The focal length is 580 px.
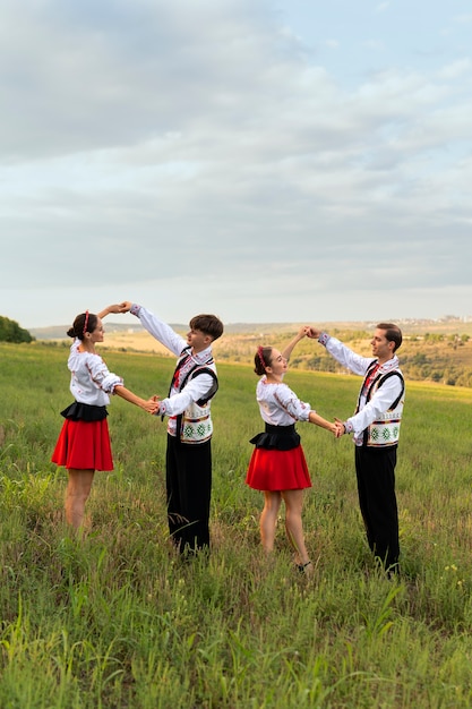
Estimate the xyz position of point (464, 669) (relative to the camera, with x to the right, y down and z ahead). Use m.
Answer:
(1.49, 2.05, 3.79)

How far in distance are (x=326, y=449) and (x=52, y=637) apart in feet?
28.8

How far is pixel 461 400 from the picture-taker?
41.4 m

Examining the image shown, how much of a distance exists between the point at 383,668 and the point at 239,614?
121 cm

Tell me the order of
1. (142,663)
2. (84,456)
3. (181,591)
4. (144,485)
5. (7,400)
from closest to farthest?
1. (142,663)
2. (181,591)
3. (84,456)
4. (144,485)
5. (7,400)

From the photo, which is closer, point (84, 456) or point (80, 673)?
point (80, 673)

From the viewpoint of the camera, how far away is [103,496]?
7.02 m

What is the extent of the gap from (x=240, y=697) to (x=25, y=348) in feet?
160

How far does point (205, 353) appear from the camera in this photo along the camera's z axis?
17.7 feet

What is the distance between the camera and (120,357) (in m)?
53.9

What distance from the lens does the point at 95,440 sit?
573cm

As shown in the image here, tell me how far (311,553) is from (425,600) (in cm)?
128

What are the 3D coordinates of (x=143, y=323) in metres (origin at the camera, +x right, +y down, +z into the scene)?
(-1.00, -0.33, 6.25)

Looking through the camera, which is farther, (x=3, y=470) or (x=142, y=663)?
(x=3, y=470)

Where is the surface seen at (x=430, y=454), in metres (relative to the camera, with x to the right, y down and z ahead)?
(4.29, 2.21, 12.87)

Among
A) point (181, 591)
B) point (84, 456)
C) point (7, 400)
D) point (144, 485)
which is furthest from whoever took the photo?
point (7, 400)

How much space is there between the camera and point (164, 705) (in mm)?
3354

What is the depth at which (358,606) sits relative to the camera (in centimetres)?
459

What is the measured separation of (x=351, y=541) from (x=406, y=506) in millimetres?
2238

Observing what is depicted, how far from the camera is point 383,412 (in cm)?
553

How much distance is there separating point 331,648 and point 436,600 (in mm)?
1485

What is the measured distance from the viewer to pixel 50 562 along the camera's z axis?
17.3 ft

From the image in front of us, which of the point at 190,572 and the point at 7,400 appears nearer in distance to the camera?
the point at 190,572
